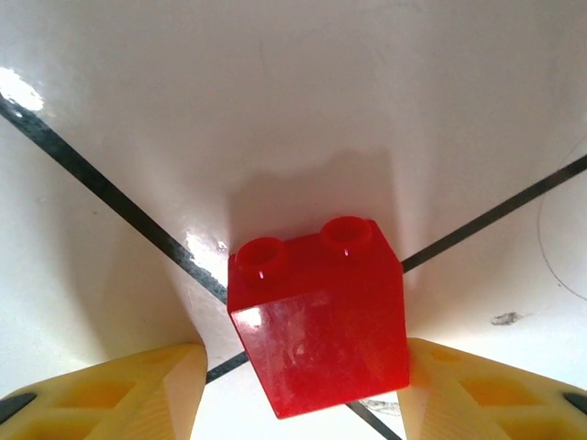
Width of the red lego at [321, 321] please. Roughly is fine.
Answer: 3 centimeters
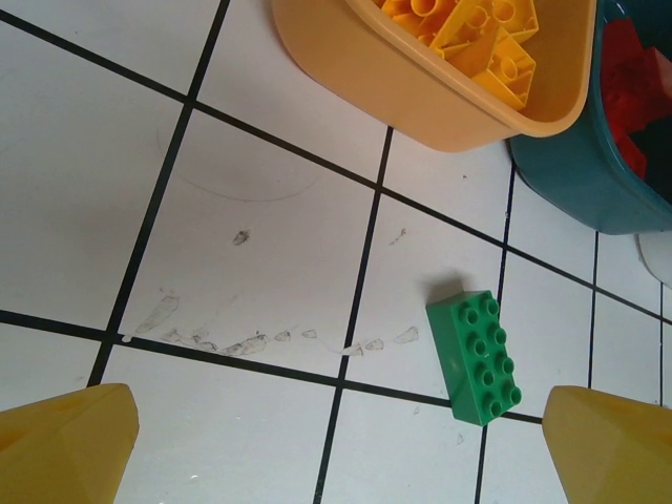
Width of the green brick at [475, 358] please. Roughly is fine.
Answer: 4 centimeters
